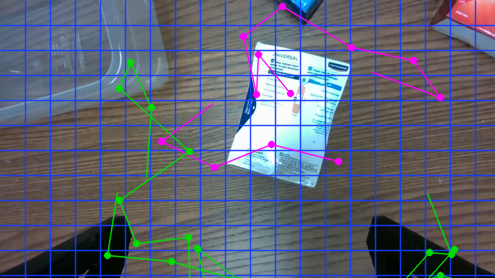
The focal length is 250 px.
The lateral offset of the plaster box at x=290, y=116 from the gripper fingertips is 0.037 m right.
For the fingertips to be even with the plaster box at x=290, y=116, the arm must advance 0.126 m.
